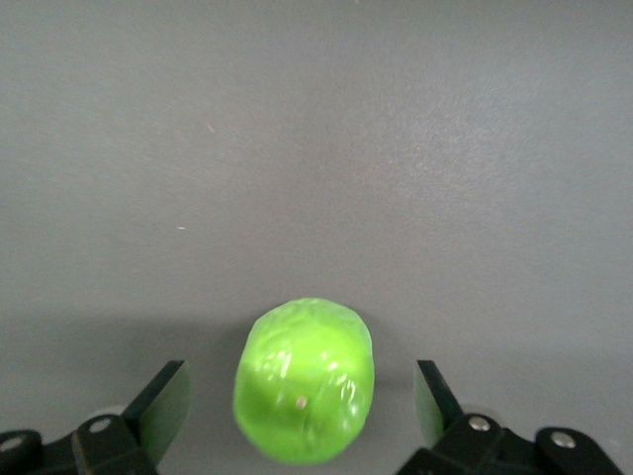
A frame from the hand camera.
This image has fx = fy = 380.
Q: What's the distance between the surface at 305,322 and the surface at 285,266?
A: 6.8 cm
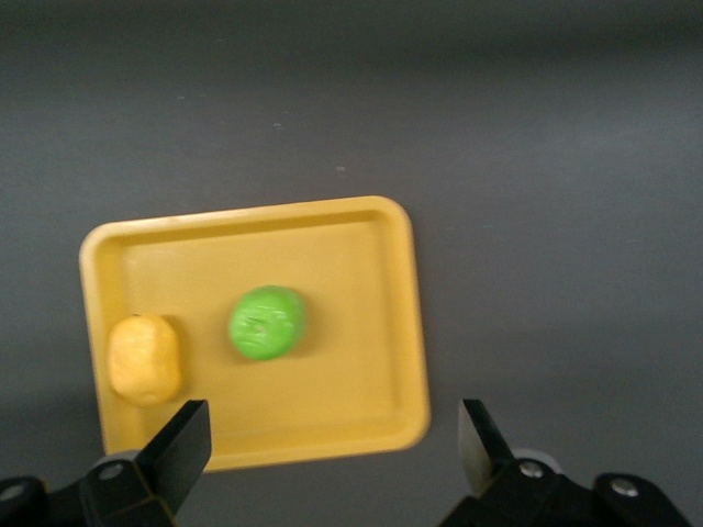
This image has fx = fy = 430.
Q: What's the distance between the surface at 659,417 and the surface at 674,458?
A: 5.1 cm
